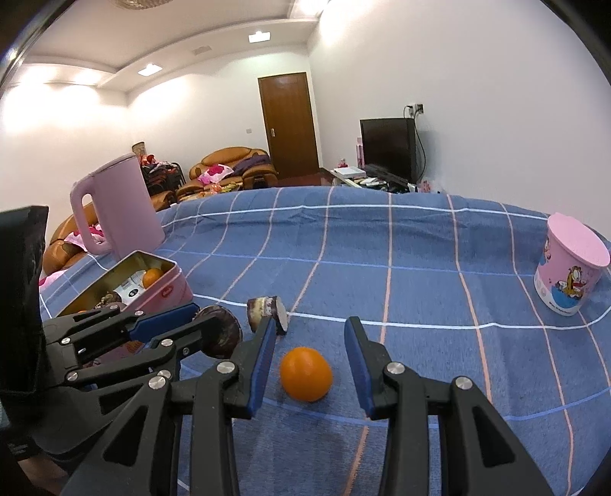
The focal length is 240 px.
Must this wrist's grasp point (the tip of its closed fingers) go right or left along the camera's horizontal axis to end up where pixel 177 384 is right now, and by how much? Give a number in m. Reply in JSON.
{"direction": "left", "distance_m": 0.049}

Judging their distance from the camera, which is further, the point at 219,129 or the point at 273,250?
the point at 219,129

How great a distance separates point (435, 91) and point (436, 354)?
4.991ft

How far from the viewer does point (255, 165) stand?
3280 mm

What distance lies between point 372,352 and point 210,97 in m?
4.647

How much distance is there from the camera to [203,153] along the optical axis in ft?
11.940

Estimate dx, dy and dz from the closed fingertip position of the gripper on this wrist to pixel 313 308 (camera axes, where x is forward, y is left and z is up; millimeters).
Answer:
(99, -4, -9)

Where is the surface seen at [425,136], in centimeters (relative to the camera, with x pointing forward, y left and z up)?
(125.6, -77.9, 84.5)

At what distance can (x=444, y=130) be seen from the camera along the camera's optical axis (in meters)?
1.058

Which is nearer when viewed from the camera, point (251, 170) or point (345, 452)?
point (345, 452)

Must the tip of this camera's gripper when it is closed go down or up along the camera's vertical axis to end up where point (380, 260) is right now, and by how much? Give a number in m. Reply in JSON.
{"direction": "up", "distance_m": 0.040}

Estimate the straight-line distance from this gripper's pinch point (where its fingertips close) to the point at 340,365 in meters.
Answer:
0.063

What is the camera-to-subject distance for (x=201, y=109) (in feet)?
10.563

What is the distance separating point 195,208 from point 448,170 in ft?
4.492

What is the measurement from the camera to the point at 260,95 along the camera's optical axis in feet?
11.055

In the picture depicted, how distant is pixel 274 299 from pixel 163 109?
15.757ft

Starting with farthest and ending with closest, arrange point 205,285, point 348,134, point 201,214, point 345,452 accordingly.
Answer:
point 348,134 > point 201,214 > point 205,285 > point 345,452

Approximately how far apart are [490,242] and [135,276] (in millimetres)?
531

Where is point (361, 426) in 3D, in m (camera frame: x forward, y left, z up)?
(0.122, -0.035, -0.107)

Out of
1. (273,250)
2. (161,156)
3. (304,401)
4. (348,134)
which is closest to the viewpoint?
(304,401)

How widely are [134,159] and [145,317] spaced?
41.8 cm

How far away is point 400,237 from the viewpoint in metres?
0.286

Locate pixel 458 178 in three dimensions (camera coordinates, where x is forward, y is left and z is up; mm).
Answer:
(1084, -864, 486)

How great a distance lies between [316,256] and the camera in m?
0.308

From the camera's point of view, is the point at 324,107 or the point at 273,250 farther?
the point at 324,107

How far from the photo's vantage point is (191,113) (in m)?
3.211

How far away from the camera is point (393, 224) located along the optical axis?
292 mm
